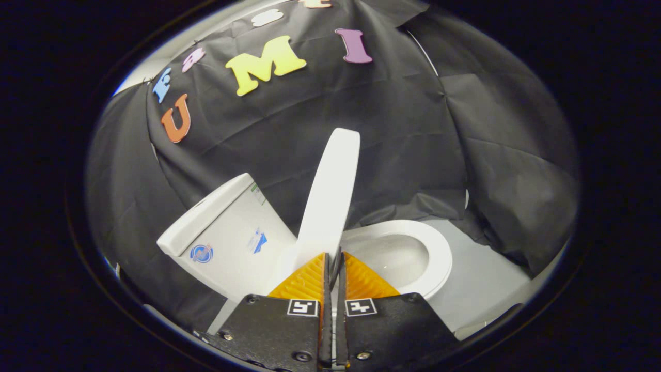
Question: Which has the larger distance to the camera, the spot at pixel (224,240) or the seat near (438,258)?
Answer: The seat near (438,258).

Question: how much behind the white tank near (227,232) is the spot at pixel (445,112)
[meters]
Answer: 0.38 m.

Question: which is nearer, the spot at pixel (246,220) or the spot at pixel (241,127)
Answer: The spot at pixel (246,220).

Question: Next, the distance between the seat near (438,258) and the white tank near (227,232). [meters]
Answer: 0.53 m.

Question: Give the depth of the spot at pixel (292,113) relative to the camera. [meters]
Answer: 0.76 m.

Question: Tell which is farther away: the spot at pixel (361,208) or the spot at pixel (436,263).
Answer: The spot at pixel (361,208).

